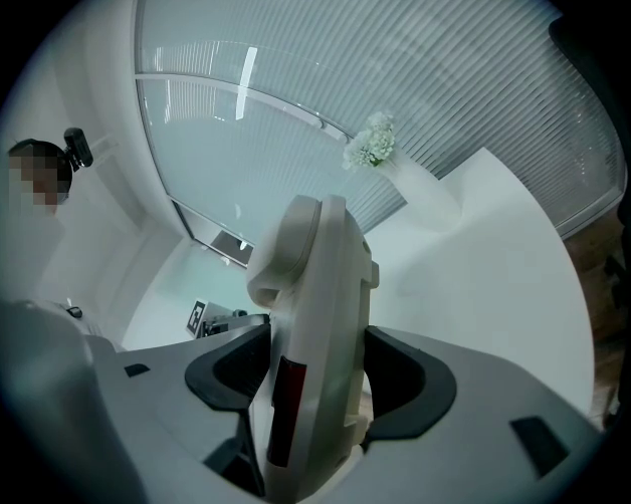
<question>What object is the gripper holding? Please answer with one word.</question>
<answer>Telephone</answer>
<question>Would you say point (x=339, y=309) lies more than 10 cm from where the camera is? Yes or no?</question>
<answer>no</answer>
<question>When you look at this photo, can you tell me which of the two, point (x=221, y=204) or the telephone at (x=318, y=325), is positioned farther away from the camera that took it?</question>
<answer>point (x=221, y=204)</answer>
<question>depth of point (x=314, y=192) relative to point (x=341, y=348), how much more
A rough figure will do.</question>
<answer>~58 cm</answer>
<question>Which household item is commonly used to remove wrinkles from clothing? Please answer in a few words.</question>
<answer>A clothes iron</answer>
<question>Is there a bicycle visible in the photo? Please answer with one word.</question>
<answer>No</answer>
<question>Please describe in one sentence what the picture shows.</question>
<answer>A gripper with dark pads holds a whitish telephone in a bright room, with a white table, pale flowers in a white vase, ribbed translucent panels and a person at the left edge.</answer>
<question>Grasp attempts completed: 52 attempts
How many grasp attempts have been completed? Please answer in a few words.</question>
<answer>52 attempts</answer>
